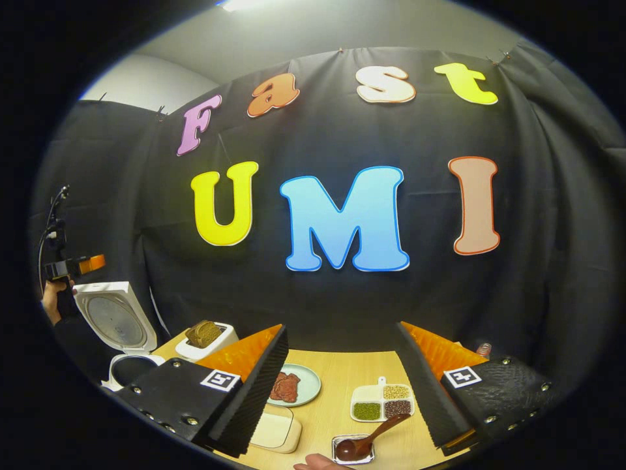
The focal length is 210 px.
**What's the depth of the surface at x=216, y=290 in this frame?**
It's roughly 66.5 cm from the lens.

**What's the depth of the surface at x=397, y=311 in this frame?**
It's roughly 50.2 cm from the lens.

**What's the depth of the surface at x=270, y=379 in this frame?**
It's roughly 9.4 cm from the lens.

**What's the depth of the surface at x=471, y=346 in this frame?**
It's roughly 44.4 cm from the lens.

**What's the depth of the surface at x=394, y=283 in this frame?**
It's roughly 49.7 cm from the lens.

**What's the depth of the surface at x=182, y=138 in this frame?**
It's roughly 69.8 cm from the lens.

